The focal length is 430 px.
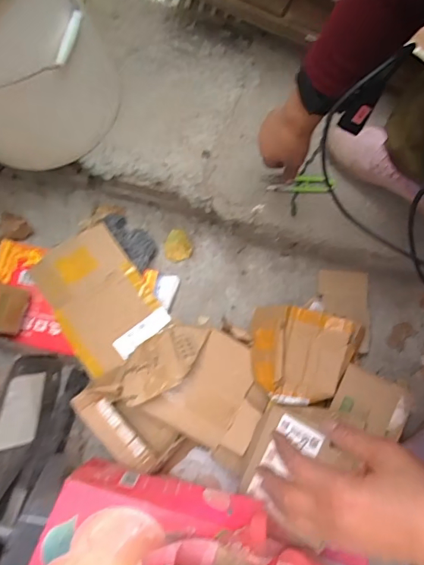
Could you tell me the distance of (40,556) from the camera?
56.8 cm

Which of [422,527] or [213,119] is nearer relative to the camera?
[422,527]

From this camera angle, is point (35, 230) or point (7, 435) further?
point (35, 230)

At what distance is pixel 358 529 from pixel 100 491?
39.3 cm

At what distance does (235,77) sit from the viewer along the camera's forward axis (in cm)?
74.4

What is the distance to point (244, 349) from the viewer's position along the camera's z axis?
29.75 inches

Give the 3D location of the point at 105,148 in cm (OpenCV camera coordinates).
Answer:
(-16.7, -22.4, 75.7)

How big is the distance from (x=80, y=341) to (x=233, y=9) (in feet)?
2.02

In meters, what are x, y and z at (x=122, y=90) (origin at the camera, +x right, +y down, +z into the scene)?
(-0.142, -0.327, 0.762)

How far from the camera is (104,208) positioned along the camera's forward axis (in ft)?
2.88

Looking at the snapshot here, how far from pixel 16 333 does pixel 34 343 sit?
0.106 feet

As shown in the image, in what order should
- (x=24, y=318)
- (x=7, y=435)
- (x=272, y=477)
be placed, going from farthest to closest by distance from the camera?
(x=24, y=318)
(x=7, y=435)
(x=272, y=477)

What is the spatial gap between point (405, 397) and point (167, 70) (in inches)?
26.89

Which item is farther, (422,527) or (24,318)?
(24,318)

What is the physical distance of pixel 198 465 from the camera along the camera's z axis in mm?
777

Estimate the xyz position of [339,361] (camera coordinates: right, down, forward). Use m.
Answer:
(0.218, 0.132, 0.701)

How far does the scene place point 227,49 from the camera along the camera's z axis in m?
0.76

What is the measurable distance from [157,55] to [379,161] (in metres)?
0.44

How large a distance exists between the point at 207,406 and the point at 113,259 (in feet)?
1.01

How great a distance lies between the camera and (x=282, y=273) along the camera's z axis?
805 mm

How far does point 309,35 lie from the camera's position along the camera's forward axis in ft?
2.22

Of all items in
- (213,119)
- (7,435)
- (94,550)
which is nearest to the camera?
(94,550)

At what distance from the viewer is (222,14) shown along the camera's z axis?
29.70 inches
